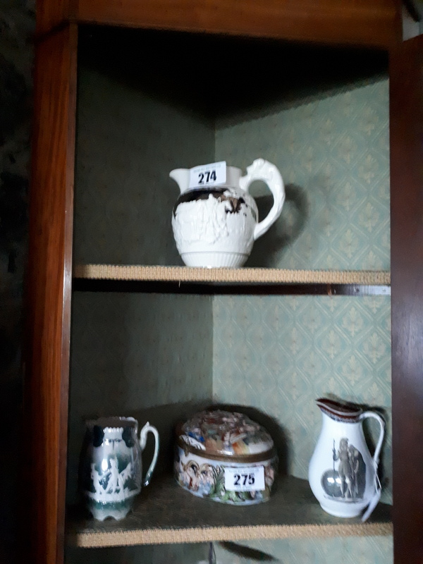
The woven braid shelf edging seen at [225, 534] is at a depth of 33.1 in.
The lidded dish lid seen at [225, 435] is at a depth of 37.1 in.
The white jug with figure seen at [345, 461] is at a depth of 35.0 in.
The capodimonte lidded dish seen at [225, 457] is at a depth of 35.9 in.
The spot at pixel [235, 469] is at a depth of 36.0 in.
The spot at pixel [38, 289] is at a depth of 33.2 in.
